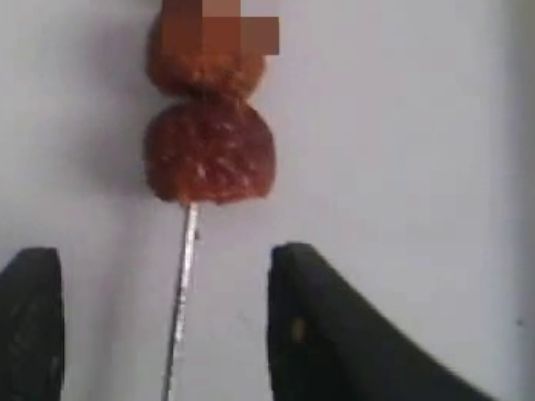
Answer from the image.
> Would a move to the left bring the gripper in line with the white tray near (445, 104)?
no
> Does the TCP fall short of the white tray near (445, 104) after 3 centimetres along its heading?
yes
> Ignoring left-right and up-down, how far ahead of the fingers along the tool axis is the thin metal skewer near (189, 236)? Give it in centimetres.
approx. 4.1 centimetres
